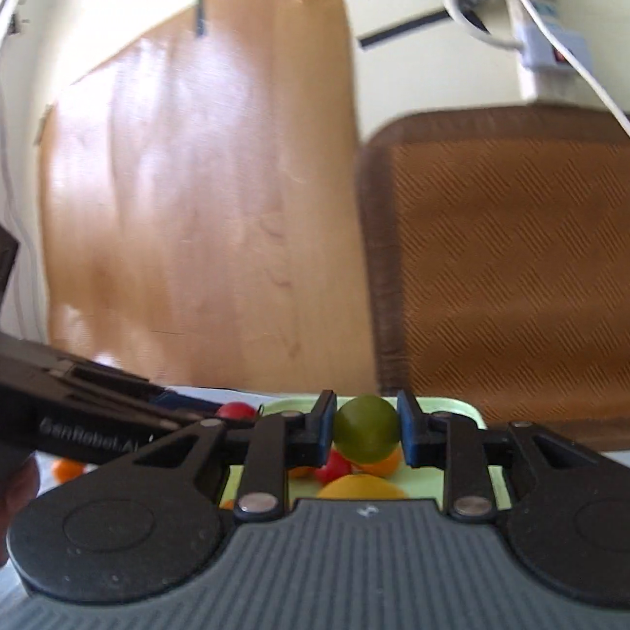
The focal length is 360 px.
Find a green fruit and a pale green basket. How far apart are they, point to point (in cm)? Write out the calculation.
Green fruit: pixel (366, 427), depth ≈ 12.4 cm
Pale green basket: pixel (417, 482), depth ≈ 24.1 cm
Gap in the image plane ≈ 8.9 cm
Depth gap = 24.1 - 12.4 = 11.7 cm
Straight-line distance = √(gap in the image plane² + depth gap²) = √(8.9² + 11.7²) = 14.7 cm
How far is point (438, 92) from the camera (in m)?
0.309
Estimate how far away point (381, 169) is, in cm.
31.7
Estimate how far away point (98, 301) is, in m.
0.525
